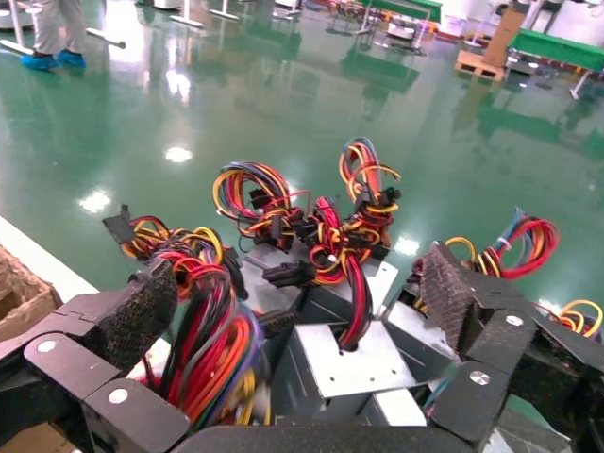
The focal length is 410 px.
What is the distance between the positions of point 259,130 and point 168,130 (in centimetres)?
62.5

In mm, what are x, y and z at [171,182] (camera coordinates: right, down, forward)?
(-712, -239, 2190)

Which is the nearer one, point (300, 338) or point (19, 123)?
point (300, 338)

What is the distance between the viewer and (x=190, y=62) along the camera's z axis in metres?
3.753

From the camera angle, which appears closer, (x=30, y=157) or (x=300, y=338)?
(x=300, y=338)

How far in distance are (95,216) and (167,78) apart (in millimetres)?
1903

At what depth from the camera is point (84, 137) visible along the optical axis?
237.1 cm

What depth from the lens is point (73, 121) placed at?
2.489 m

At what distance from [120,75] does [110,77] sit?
3.29 inches

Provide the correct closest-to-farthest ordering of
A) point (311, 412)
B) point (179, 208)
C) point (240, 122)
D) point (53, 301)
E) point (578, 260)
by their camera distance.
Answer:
1. point (311, 412)
2. point (53, 301)
3. point (179, 208)
4. point (578, 260)
5. point (240, 122)

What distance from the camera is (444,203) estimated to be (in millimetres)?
2694

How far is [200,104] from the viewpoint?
305.6cm

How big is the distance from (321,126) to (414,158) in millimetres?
729

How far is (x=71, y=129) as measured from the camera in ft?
7.933

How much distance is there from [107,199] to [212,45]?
9.638ft

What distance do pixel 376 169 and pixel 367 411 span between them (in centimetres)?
23.6

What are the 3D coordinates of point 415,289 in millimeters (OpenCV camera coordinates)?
(110, 61, 411)

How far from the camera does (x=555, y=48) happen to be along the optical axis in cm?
530.8

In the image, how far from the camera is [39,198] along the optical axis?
1884 millimetres

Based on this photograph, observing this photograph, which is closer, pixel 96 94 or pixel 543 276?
pixel 543 276

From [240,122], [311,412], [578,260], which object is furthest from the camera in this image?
[240,122]

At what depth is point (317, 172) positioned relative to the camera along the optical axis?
8.579 feet

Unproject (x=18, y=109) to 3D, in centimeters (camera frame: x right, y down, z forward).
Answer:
(-180.9, -74.6, 248.2)
